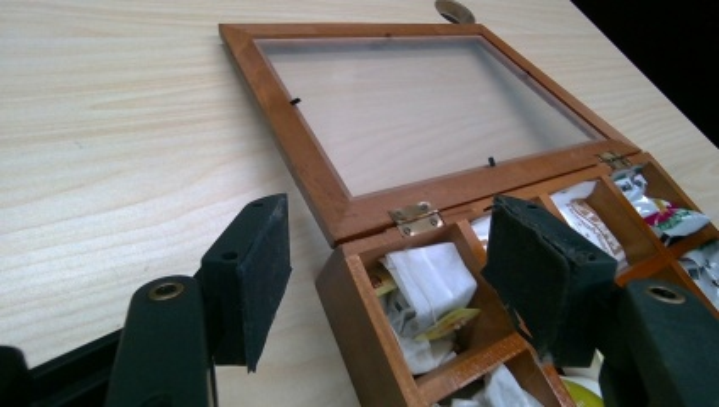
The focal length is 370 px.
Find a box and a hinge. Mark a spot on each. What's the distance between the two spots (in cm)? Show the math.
Box: pixel (423, 122), depth ≈ 29.0 cm
Hinge: pixel (416, 217), depth ≈ 17.6 cm
Offset in the image plane ≈ 7.4 cm
Depth offset = 29.0 − 17.6 = 11.4 cm
Distance = √(offset in the image plane² + depth offset²) = √(7.4² + 11.4²) = 13.6 cm
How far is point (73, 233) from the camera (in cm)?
17.3
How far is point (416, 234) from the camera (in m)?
0.171
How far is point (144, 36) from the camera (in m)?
0.248
